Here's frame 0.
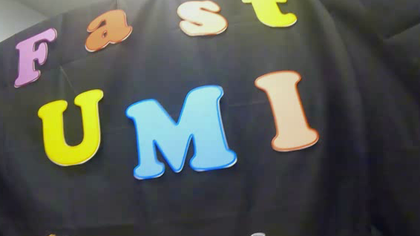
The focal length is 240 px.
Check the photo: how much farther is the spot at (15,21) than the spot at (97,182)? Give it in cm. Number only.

69.0

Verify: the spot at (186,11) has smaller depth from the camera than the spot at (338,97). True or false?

false

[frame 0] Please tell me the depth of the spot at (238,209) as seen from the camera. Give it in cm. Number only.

73.3

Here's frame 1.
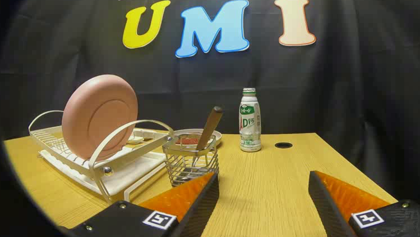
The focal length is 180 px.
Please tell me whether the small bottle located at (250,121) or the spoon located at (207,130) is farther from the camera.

small bottle

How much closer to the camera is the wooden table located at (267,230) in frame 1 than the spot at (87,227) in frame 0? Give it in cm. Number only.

56.2

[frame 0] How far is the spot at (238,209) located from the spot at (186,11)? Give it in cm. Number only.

87.6

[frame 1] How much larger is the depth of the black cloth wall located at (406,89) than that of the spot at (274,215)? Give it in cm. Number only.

13.2

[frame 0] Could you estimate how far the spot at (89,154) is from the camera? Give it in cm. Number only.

78.8

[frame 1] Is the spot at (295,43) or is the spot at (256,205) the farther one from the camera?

spot at (295,43)

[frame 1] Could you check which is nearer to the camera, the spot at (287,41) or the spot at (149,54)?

spot at (287,41)

